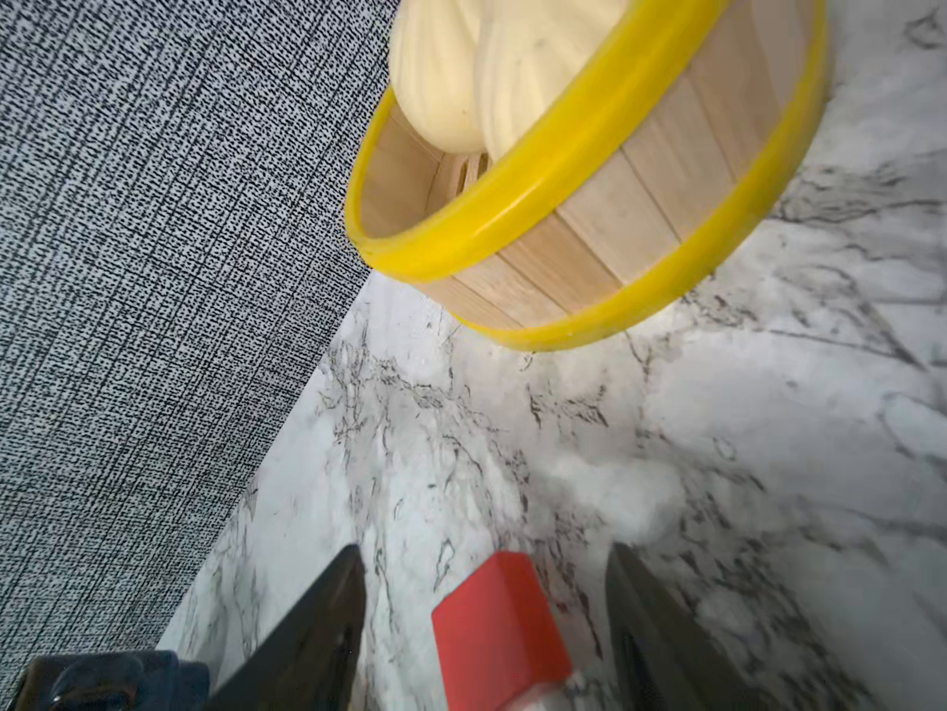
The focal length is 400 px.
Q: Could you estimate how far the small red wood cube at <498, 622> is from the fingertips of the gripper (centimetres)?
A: 2.0 centimetres
